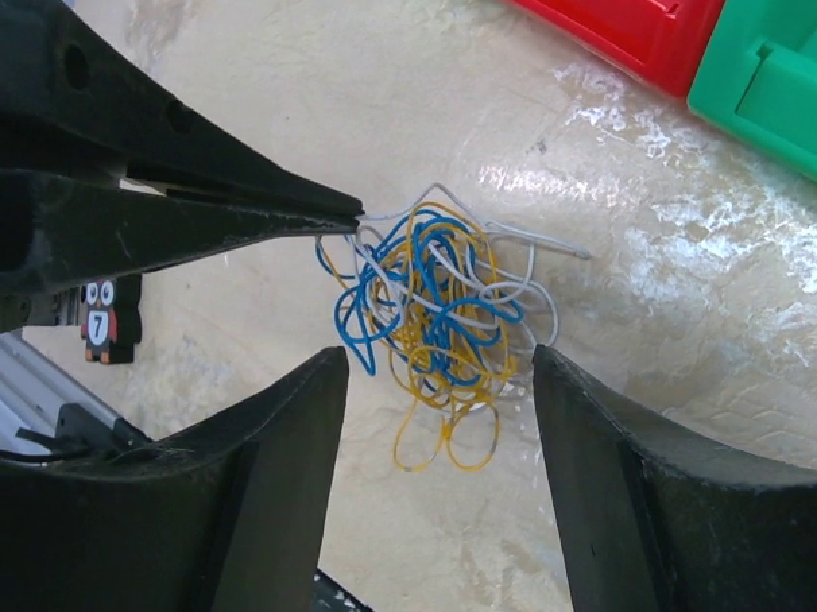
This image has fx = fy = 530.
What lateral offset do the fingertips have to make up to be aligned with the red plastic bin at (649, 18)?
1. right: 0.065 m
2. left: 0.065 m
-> 1.
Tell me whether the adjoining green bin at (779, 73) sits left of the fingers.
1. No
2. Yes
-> 1.
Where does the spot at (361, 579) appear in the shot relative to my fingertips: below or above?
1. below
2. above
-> 1.
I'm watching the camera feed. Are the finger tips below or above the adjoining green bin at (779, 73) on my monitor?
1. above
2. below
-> 2.
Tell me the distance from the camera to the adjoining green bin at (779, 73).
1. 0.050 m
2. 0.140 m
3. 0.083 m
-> 2.
